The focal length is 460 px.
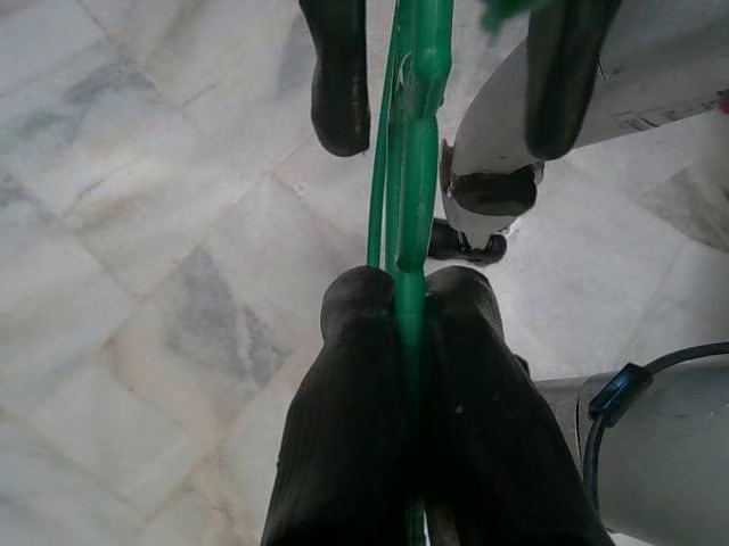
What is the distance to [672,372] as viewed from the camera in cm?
24.2

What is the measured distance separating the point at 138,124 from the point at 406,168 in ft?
2.919

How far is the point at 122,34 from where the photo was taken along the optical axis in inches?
32.84

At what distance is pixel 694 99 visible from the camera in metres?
0.255

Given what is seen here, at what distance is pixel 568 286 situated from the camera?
0.851 m

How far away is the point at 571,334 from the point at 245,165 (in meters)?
0.671

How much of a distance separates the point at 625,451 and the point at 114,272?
80.8 centimetres

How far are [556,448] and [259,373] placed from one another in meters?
0.772

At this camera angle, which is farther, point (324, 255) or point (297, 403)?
point (324, 255)

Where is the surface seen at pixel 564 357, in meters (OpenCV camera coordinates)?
(0.369, 0.146, 0.846)

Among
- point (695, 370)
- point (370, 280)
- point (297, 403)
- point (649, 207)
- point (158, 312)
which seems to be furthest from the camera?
point (649, 207)

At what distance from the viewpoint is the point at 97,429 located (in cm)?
78.3

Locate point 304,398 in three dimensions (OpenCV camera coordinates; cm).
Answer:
(-0.9, 1.7, 6.6)

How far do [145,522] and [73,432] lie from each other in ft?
0.647

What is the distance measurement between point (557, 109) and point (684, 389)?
0.592 feet

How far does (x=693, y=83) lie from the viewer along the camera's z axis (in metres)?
0.244

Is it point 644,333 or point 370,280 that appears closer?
point 370,280

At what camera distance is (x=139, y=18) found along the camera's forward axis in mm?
838

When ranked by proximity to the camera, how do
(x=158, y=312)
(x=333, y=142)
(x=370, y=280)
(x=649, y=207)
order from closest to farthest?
(x=370, y=280) < (x=333, y=142) < (x=158, y=312) < (x=649, y=207)

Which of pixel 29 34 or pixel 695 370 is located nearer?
pixel 695 370

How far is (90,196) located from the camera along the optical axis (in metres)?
0.808

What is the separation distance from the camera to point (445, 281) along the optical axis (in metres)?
0.087

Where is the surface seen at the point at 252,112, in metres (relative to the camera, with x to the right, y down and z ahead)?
(-0.204, -0.302, 0.825)
